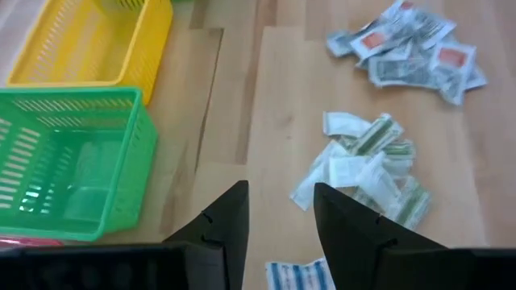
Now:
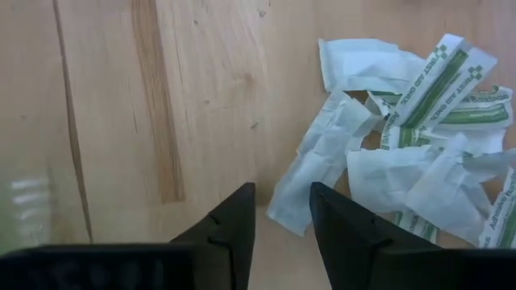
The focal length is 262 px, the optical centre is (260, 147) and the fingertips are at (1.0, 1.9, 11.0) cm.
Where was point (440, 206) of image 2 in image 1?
[371, 185]
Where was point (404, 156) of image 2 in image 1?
[356, 161]
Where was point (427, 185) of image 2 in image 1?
[365, 174]
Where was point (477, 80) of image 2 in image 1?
[395, 136]
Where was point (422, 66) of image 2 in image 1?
[370, 126]
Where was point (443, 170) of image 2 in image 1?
[373, 169]
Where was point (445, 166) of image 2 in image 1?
[375, 167]
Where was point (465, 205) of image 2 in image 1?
[384, 188]
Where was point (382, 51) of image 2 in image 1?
[350, 118]
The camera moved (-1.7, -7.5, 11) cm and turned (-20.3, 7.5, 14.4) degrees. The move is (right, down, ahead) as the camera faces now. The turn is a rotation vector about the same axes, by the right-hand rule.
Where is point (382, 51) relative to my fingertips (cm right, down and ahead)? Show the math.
In image 1: (350, 118)
Lens distortion: small
Without the rotation = (350, 118) rotated by (20.3, -7.5, -14.4) degrees = (299, -1)
Parallax in x = 299 - 382 = -83 px
Pixels from centre = 299 - 260 = 39 px
Depth = (focal length × move right - pixels from centre × move ahead) / parallax = (262 × (-1.7) - 39 × 11) / (-83) = (-445.4 - 429) / (-83) = -874.4 / (-83) = 10.5 cm
Right of the camera = (x - centre x) × depth / focal length = (382 - 260) × 10.5 / 262 = 4.9 cm
Down from the camera = (y - centre y) × depth / focal length = (51 - 147) × 10.5 / 262 = -3.8 cm
Offset = (right, down, depth) - fingertips = (4.9, -3.8, 10.5) - (1.0, 1.9, 11.0) = (3.9, -5.7, -0.5) cm
Would closing now pinch that exact spot? no
